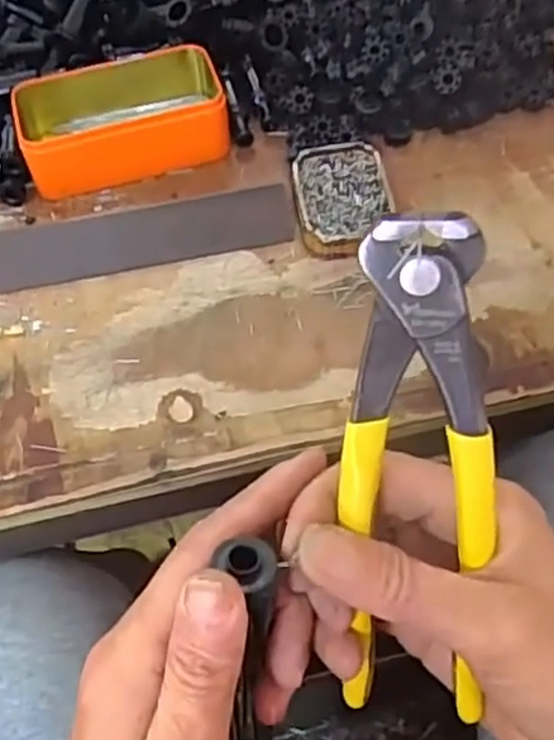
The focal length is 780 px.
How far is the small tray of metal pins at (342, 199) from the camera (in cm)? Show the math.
Endpoints: (342, 143), (342, 256)
Real size ≈ 7.6 cm
Apparent size = 256 − 143 = 113 px
Depth = focal length × real size ÷ apparent size = 780 × 7.6 ÷ 113 = 52.5 cm
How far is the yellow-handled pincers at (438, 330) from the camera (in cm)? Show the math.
Endpoints: (464, 213), (464, 723)
Real size ≈ 15.0 cm
Apparent size = 723 − 213 = 510 px
Depth = focal length × real size ÷ apparent size = 780 × 15.0 ÷ 510 = 22.9 cm
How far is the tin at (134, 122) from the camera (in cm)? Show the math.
Endpoints: (17, 144), (225, 97)
Real size ≈ 15.2 cm
Apparent size = √((225 − 17)² + (144 − 97)²) = 213 px
Depth = focal length × real size ÷ apparent size = 780 × 15.2 ÷ 213 = 55.7 cm
